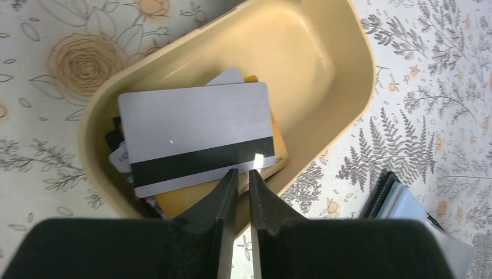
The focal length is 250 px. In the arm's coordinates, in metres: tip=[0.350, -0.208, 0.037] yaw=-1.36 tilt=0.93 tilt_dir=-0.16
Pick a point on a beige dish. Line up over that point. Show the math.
Beige dish: at (342, 70)
Spot straight below the gripper: (243, 173)
Offset right in the picture ≈ 0.093 m
Offset up in the picture ≈ 0.074 m
Picture right, in the arm's axes = (cos(yaw), sin(yaw)) = (cos(-1.36), sin(-1.36)) = (0.209, -0.978)
Picture up, in the arm's axes = (-sin(yaw), cos(yaw)) = (0.978, 0.209)
Move = offset right × picture right + offset up × picture up = 0.093 × (0.209, -0.978) + 0.074 × (0.978, 0.209) = (0.092, -0.075) m
New position = tip + move = (0.350, -0.208) + (0.092, -0.075) = (0.442, -0.283) m
Distance to move = √(0.092² + (-0.075)²) = 0.119 m
Lined up to begin with (within 0.02 m)? 0.119 ≥ 0.02, so no
